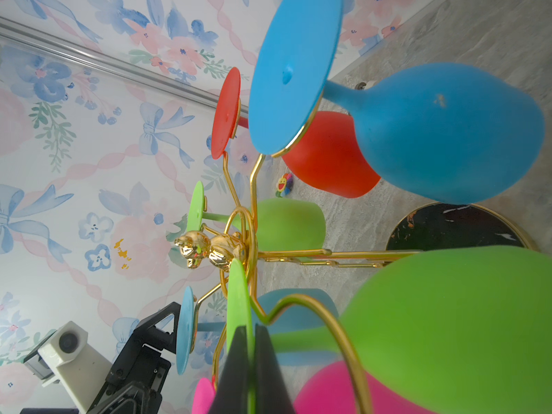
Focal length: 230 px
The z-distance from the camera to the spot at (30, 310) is 18.2 in.
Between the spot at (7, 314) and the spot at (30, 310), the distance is 1.5 in.
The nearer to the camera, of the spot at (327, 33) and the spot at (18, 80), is the spot at (327, 33).
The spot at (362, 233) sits 17.1 in from the camera.
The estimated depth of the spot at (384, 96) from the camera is 5.5 in.
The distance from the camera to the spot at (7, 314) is 17.3 in.
